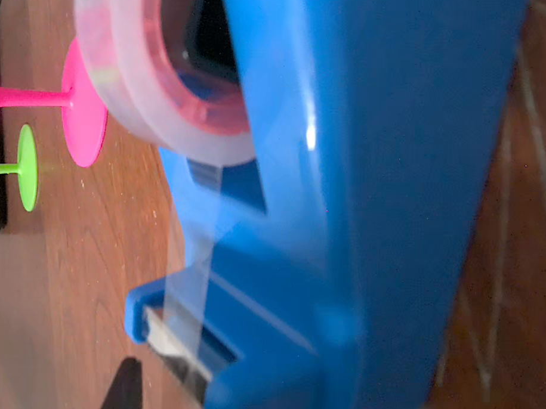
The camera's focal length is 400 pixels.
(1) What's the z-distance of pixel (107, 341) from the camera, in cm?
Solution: 21.4 cm from the camera.
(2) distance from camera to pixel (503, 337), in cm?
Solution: That's 8.2 cm.
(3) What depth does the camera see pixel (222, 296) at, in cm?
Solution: I'd estimate 8.2 cm.
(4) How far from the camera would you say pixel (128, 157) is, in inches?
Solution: Pixel (128, 157) sits about 7.0 in away.
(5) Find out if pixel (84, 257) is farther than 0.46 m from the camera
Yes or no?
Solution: No
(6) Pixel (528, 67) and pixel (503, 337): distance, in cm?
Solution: That's roughly 4.2 cm.
